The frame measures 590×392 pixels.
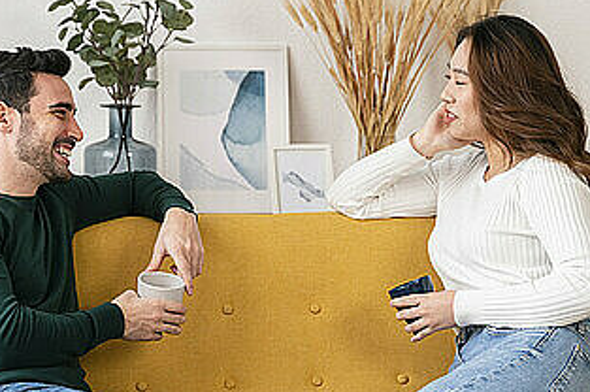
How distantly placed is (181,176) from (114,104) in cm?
32

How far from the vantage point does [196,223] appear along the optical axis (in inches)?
118

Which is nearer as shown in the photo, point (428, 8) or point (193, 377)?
point (193, 377)

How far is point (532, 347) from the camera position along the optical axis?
2.68 metres

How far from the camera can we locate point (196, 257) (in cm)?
288

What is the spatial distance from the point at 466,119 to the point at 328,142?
101 centimetres

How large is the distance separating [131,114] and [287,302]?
83 centimetres

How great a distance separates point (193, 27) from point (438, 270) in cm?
118

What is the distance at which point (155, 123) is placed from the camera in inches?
147

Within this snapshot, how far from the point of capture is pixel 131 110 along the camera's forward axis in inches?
139

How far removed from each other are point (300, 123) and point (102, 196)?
0.97 meters

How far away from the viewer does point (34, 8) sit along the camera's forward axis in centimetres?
369

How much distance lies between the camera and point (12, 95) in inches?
108

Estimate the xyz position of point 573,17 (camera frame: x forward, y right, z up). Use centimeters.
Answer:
(384, 79, 50)

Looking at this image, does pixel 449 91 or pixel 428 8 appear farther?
pixel 428 8

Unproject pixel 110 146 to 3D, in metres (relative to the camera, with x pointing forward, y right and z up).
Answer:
(3.51, -0.48, 0.13)

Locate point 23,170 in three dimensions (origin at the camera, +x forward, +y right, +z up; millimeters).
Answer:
(2752, -551, 52)

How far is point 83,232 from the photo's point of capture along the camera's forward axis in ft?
9.73

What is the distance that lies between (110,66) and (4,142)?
707mm

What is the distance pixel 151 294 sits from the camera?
273 centimetres

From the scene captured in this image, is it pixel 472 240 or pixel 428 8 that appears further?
pixel 428 8
